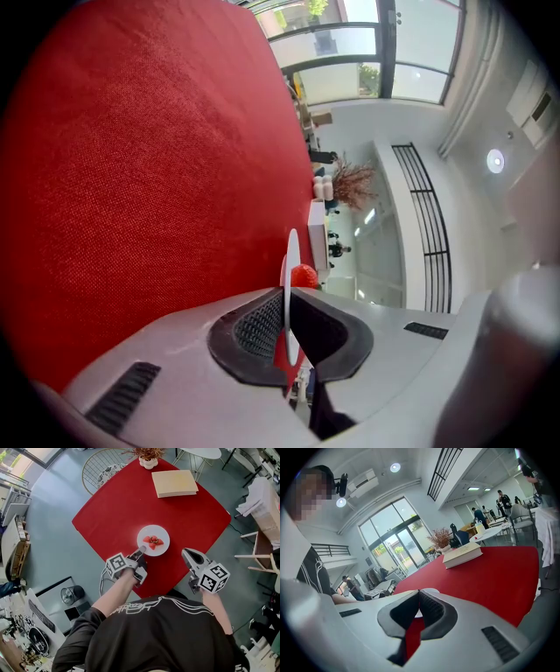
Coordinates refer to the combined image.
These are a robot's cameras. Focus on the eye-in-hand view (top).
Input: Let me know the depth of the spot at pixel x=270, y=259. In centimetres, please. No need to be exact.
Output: Estimated at 15 cm.
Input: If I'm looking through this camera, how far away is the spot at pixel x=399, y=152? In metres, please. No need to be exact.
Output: Roughly 2.71 m.
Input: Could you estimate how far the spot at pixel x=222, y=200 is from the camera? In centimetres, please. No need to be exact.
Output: It's about 9 cm away.
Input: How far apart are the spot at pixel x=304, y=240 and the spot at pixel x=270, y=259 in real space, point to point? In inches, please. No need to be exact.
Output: Close to 7 in.
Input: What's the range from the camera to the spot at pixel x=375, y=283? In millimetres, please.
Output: Depth: 3640 mm.
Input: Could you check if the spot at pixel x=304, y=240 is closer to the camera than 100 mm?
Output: no
